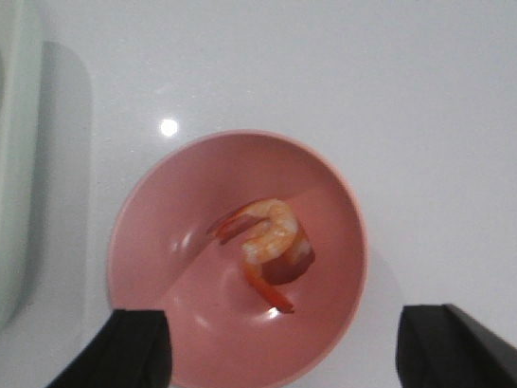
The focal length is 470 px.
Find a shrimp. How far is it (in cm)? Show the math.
Position in the image: (278, 253)
Edges: (244, 274), (302, 228)
Size in the image = sqrt((302 - 244)^2 + (274 - 228)^2) = 74 px
Real size ≈ 4.3 cm
Distance from the camera = focal length * real size / size in the image = 470 * 4.3 / 74 = 27.3 cm
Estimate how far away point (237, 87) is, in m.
0.33
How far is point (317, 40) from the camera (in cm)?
33.6
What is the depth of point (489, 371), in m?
0.08
